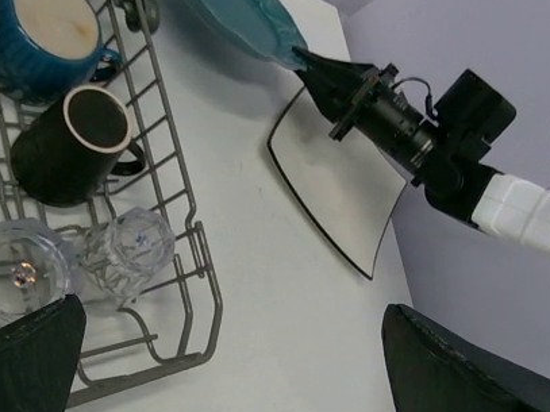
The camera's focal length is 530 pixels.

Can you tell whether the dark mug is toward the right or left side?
Left.
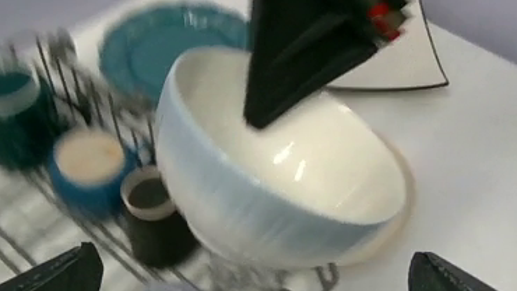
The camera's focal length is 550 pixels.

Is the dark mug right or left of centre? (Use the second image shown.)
Left.
